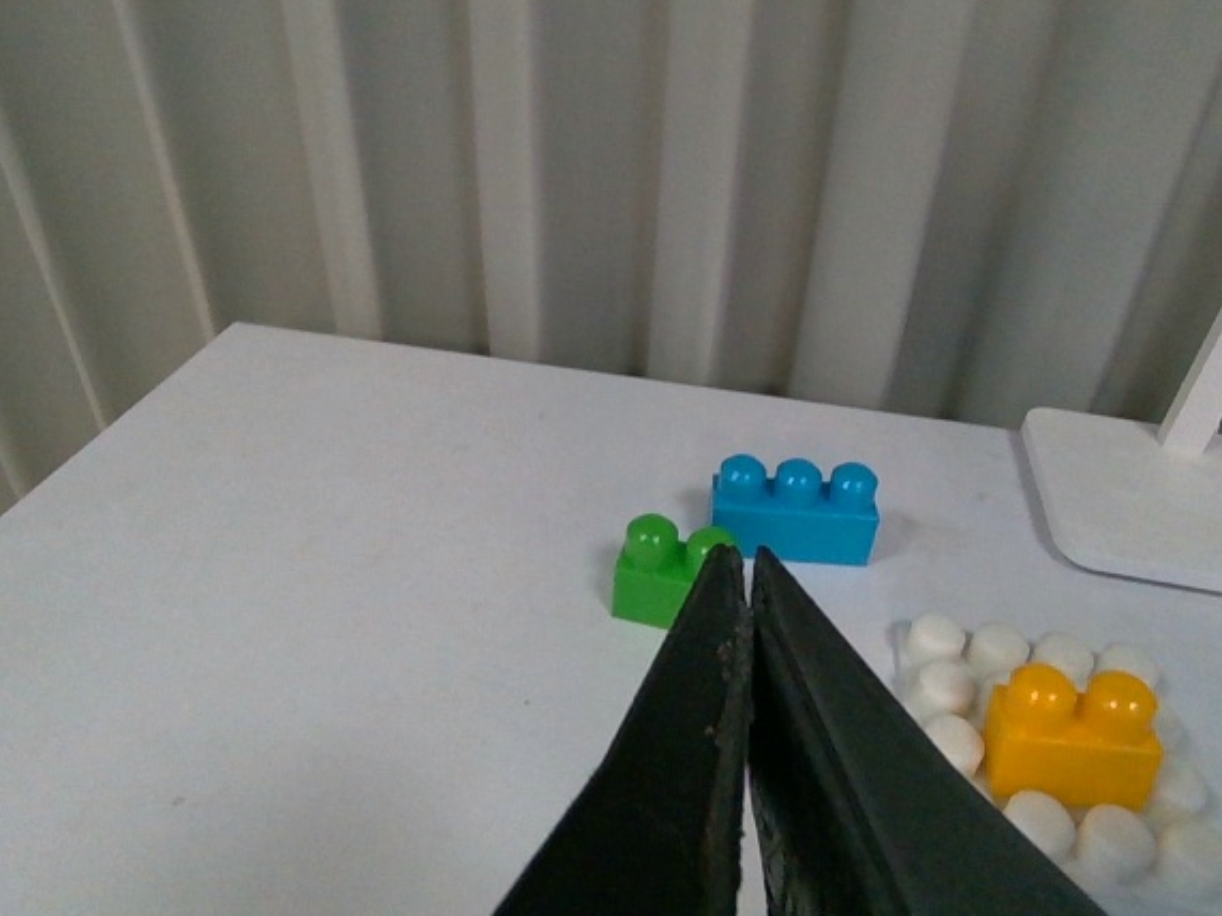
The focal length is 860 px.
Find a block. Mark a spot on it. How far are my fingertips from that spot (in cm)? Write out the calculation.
Where the fingertips would meet: at (734, 570), depth: about 10.2 cm
Block: at (1073, 735), depth: about 35.5 cm
Forward = object depth - fingertip depth = 35.5 - 10.2 = 25.3 cm
Right of the fingertips: about 16.8 cm
Down from the fingertips: about 11.6 cm
Distance = sqrt(forward^2 + right^2 + down^2) = sqrt(25.3^2 + 16.8^2 + 11.6^2) = 32.5 cm
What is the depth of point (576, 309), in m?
0.713
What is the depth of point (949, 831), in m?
0.060
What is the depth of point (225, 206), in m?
0.712
